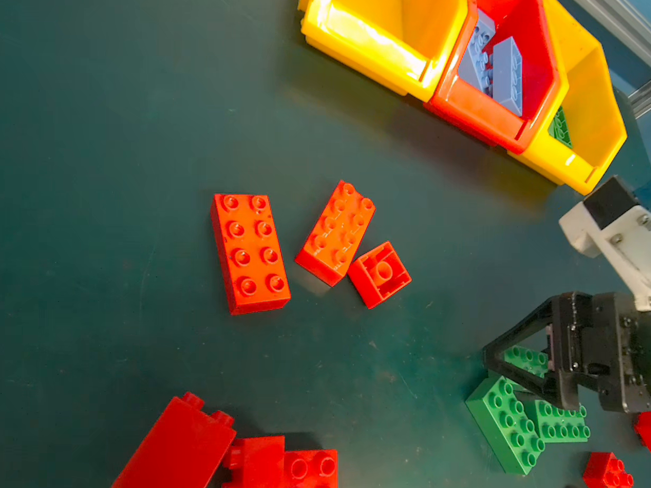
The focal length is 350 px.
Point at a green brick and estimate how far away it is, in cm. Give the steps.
Position in the image: (498, 411)
Opposite edges: (486, 437), (526, 415)
Size in the image = √((526 - 486)² + (437 - 415)²) = 46 px
Actual size ≈ 3.6 cm
Distance = focal length · actual size / size in the image = 350 · 3.6 / 46 = 27.4 cm
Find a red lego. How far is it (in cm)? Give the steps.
Position in the image: (177, 457)
Opposite edges: (145, 437), (211, 477)
Size in the image = √((211 - 145)² + (477 - 437)²) = 77 px
Actual size ≈ 3.1 cm
Distance = focal length · actual size / size in the image = 350 · 3.1 / 77 = 14.1 cm
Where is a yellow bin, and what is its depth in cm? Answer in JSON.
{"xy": [385, 6], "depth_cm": 36.0}
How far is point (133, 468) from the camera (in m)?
0.142
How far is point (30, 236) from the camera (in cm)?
17.1
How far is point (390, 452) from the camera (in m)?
0.232
